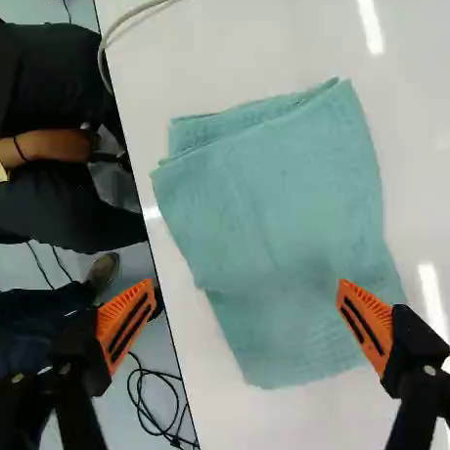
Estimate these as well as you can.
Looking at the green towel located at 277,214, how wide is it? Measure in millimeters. The green towel located at 277,214 measures 171 mm across.
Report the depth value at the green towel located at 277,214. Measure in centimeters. The range from the camera to the green towel located at 277,214 is 19.7 cm.
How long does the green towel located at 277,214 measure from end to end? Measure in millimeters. The estimate for the length of the green towel located at 277,214 is 248 mm.
